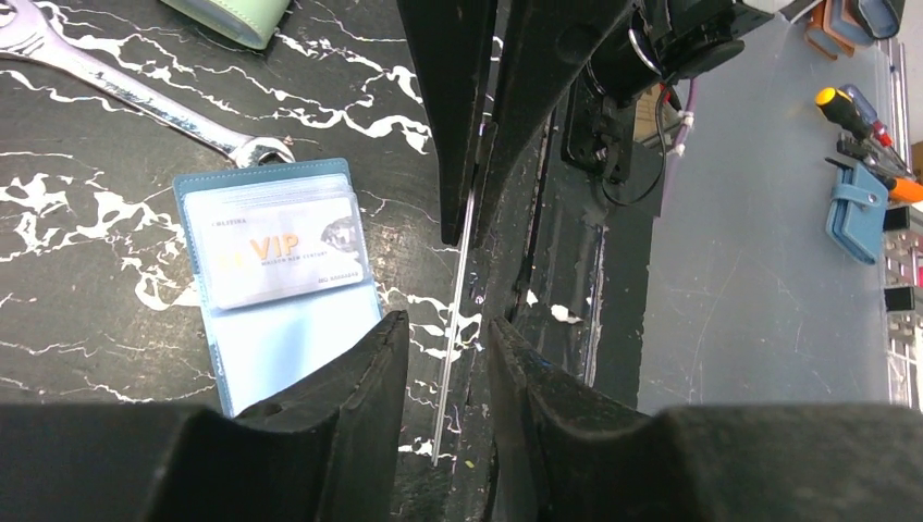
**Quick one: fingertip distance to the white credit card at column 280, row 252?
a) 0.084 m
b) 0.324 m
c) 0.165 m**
c

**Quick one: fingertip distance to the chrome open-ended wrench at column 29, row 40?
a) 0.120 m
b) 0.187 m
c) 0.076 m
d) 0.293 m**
d

